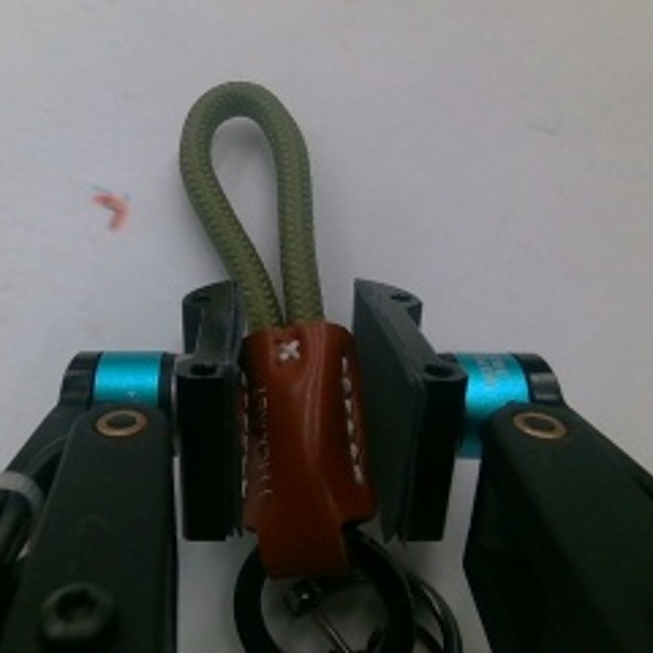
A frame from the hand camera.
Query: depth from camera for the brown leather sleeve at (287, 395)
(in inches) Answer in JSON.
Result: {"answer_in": 3.6}
